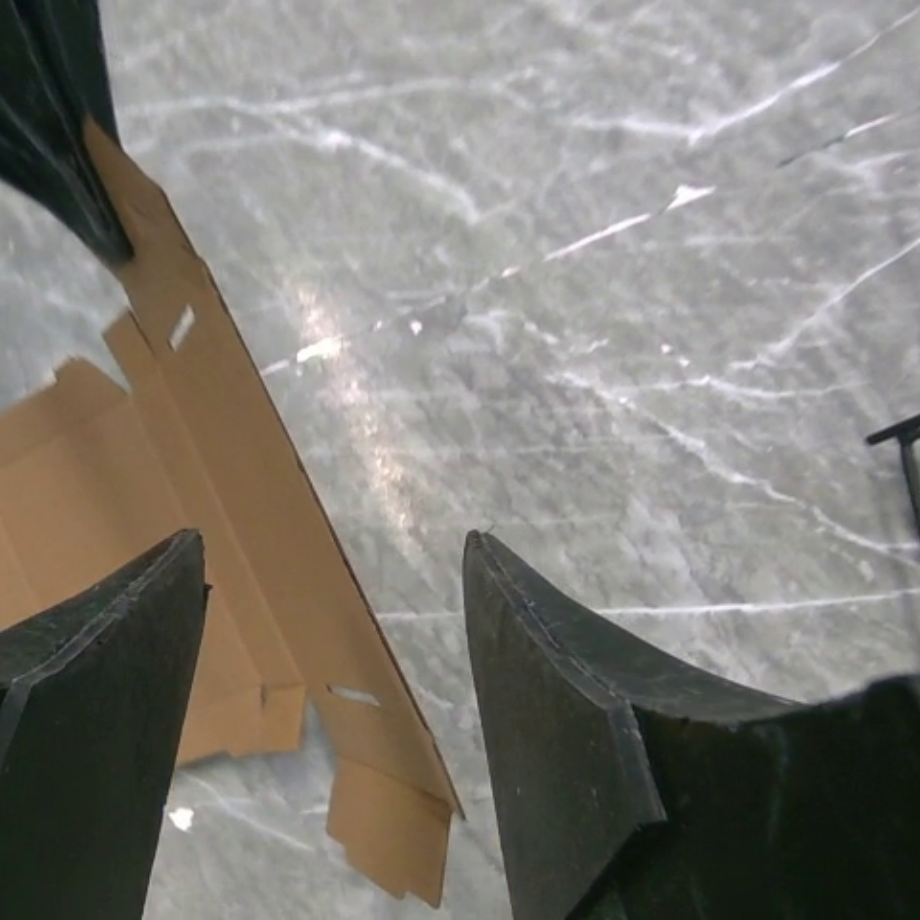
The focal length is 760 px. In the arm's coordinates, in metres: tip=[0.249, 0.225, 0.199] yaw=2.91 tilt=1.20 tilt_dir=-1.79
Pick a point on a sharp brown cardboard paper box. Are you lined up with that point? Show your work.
Sharp brown cardboard paper box: pixel (98, 468)
Spot straight below the gripper: (362, 638)
Gap right in the picture ≈ -0.103 m
Gap up in the picture ≈ 0.060 m
Picture right, in the arm's axes = (cos(yaw), sin(yaw)) = (cos(2.91), sin(2.91)) = (-0.973, 0.230)
Picture up, in the arm's axes = (-sin(yaw), cos(yaw)) = (-0.230, -0.973)
Move = gap right · picture right + gap up · picture up = -0.103 · (-0.973, 0.230) + 0.060 · (-0.230, -0.973) = (0.086, -0.082) m
Goal = tip + move = (0.249, 0.225) + (0.086, -0.082) = (0.335, 0.143) m
Distance to move = √(0.086² + (-0.082)²) = 0.119 m
Lined up (within 0.02 m)? 0.119 ≥ 0.02, so no
